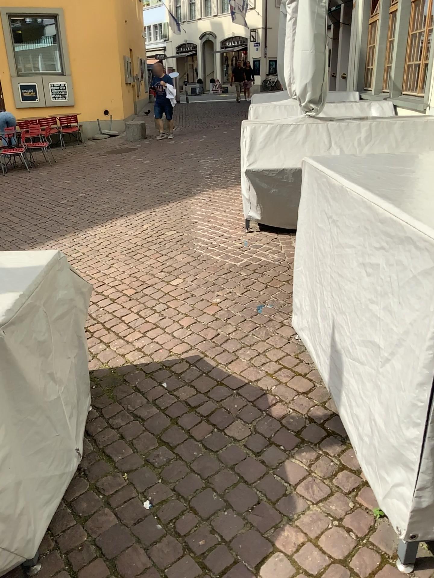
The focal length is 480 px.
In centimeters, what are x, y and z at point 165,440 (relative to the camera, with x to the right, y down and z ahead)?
(-22, 68, 207)

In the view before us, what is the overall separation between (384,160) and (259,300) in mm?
1275

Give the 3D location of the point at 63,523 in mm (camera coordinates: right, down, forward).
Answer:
(-548, 866, 1725)

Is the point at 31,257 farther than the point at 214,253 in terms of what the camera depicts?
No

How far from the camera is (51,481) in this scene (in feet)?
5.42

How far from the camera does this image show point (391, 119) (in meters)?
4.12

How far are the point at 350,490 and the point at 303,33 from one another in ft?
12.4

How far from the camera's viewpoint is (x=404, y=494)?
1379mm

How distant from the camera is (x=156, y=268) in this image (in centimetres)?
387

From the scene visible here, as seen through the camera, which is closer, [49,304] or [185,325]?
[49,304]

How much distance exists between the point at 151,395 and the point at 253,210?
7.76 feet

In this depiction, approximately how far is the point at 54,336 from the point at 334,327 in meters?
1.10

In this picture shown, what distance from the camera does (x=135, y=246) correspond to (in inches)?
174

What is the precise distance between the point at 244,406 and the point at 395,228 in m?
1.20

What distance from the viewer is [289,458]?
189cm

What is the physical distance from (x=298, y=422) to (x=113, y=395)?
93 centimetres

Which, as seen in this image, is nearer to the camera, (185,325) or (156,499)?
(156,499)

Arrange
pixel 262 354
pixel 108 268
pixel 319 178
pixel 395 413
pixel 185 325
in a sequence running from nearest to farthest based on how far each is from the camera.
pixel 395 413 < pixel 319 178 < pixel 262 354 < pixel 185 325 < pixel 108 268

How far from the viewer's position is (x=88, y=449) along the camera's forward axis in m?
2.05

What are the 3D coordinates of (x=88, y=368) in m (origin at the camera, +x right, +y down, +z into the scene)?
(-0.70, 0.47, 2.63)

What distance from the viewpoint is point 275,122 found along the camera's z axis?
4117 mm

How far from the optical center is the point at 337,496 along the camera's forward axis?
1704 millimetres

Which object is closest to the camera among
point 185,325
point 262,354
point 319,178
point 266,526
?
point 266,526
